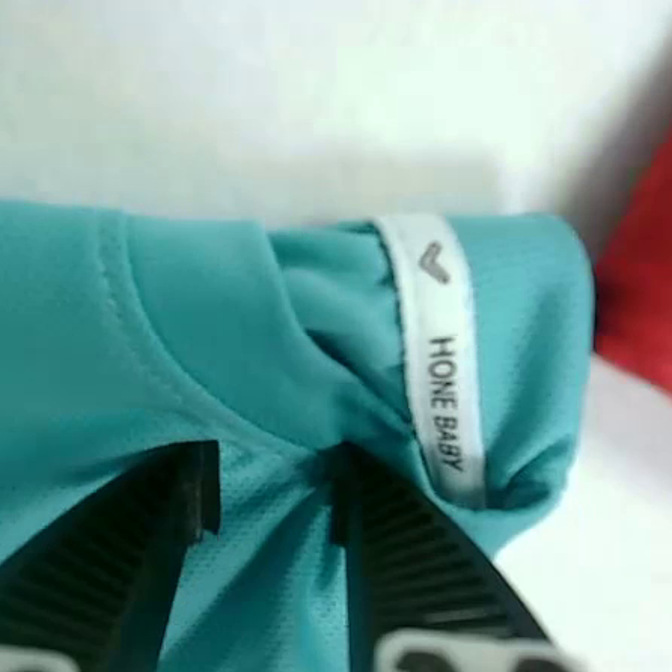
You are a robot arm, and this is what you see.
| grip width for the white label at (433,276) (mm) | 11 |
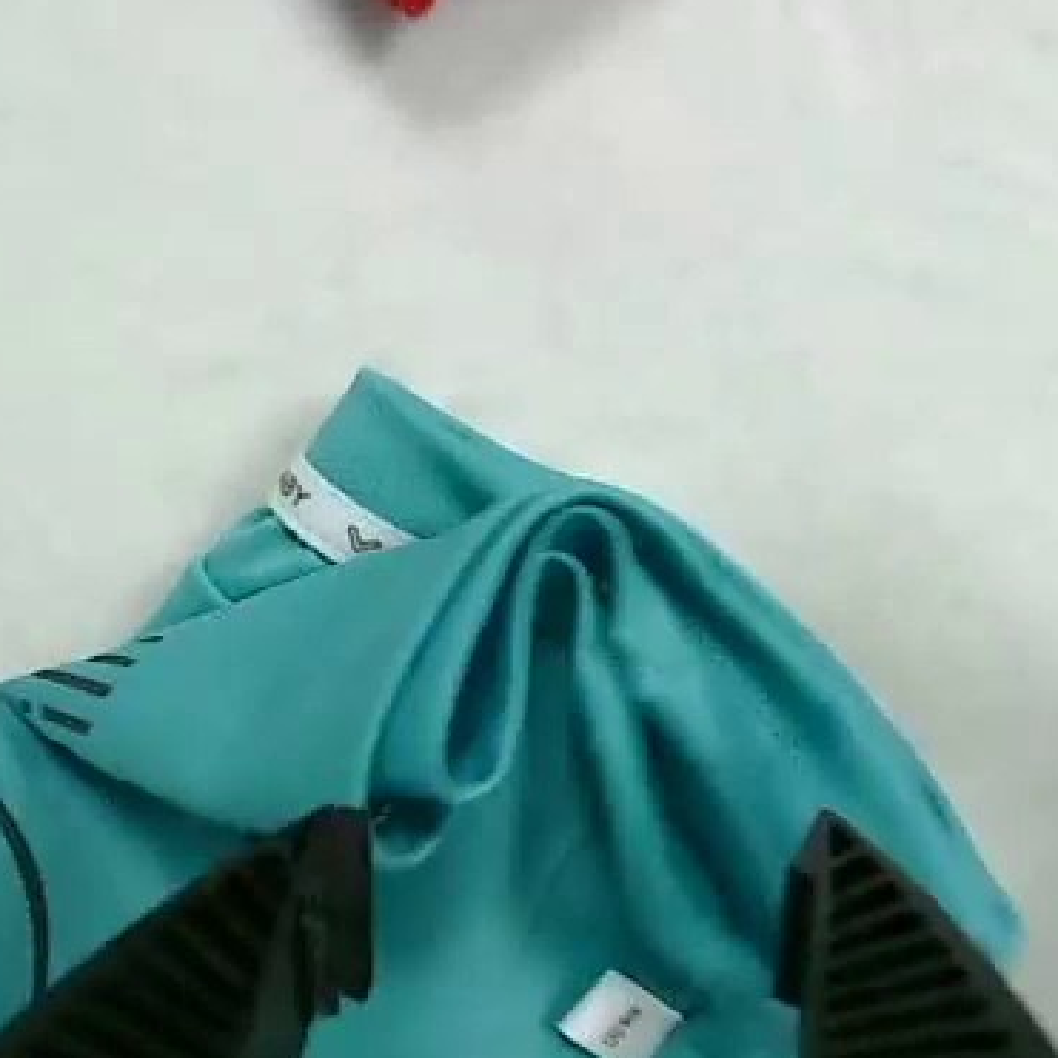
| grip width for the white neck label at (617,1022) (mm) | 16 |
